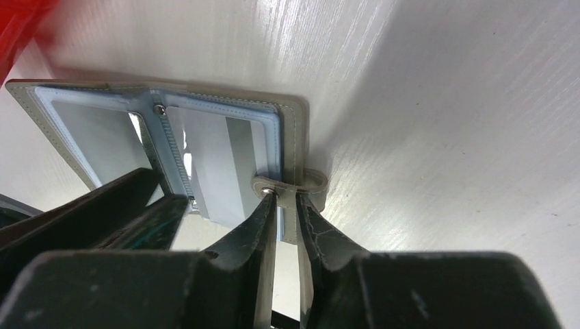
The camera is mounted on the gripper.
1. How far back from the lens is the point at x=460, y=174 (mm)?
Approx. 131 millimetres.
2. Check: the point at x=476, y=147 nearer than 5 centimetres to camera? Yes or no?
No.
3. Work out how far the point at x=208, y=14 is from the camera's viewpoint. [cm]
Approx. 11.8 centimetres.
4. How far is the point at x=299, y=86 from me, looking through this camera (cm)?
Approx. 12.7 centimetres.
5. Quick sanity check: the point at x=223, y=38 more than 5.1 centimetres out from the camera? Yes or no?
Yes.
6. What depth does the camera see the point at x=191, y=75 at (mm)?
Approx. 140 millimetres.
